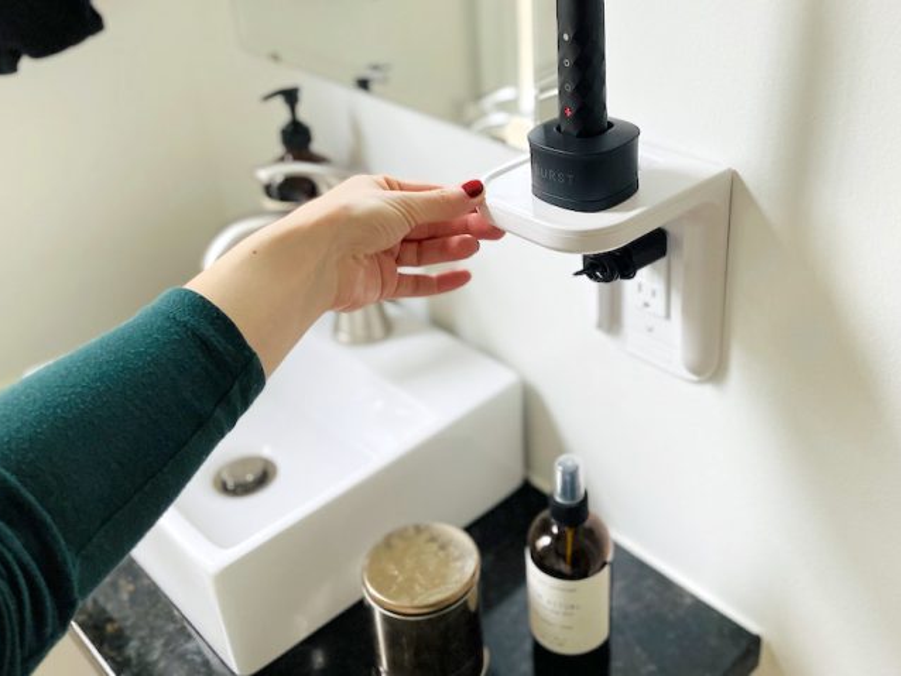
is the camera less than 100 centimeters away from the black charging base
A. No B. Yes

B.

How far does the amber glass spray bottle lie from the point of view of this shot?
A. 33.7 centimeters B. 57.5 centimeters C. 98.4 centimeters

C.

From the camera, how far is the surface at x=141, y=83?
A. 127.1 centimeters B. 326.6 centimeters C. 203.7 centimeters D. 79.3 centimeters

A.

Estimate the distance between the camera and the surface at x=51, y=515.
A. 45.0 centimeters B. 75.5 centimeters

B.

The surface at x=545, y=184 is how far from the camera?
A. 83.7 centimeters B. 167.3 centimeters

A.

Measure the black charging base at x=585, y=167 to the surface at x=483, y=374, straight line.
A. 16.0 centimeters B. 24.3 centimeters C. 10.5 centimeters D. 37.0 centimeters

D.

